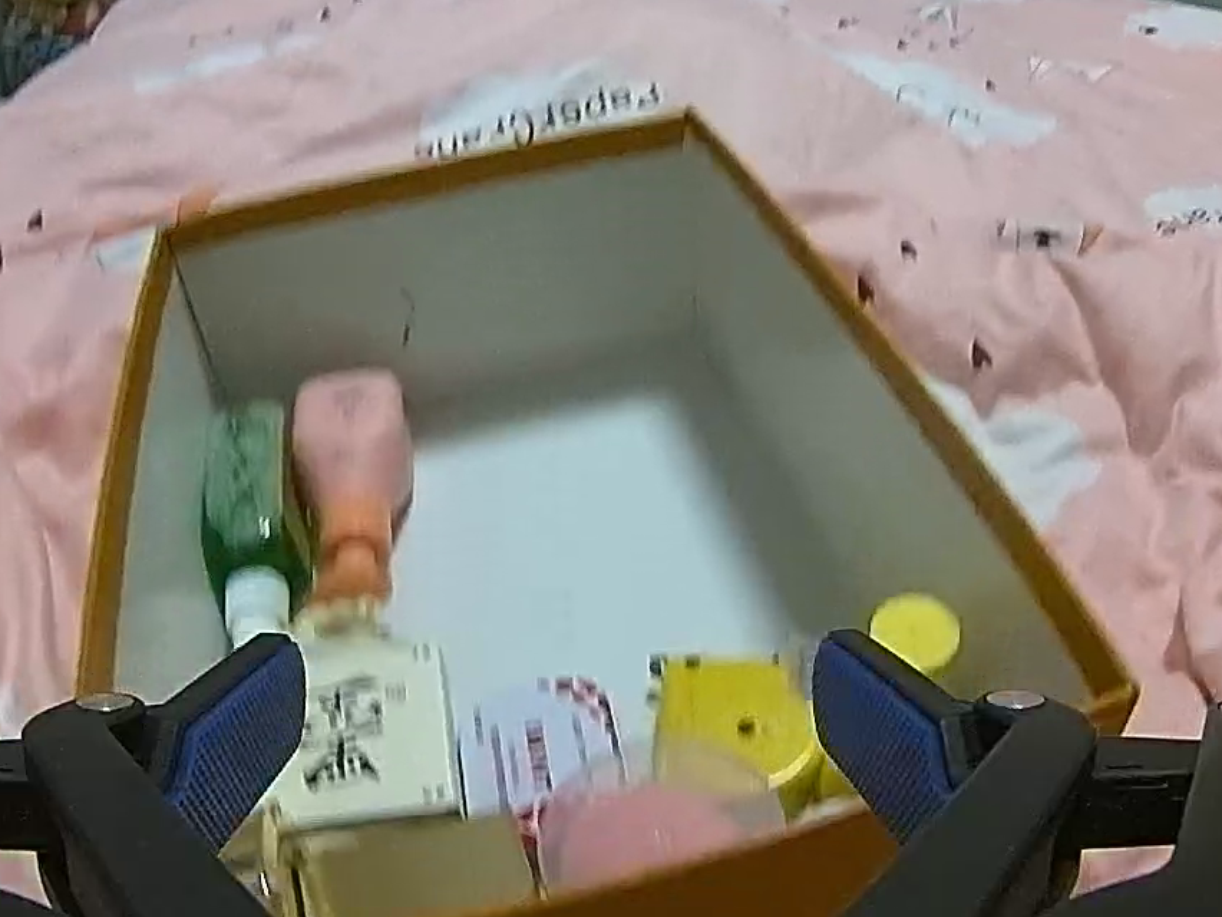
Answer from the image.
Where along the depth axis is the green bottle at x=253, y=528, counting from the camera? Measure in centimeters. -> 35.6
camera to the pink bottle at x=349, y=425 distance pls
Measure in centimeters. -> 39.8
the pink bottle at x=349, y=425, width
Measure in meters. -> 0.040
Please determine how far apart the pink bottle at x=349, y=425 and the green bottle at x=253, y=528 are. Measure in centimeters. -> 6.0
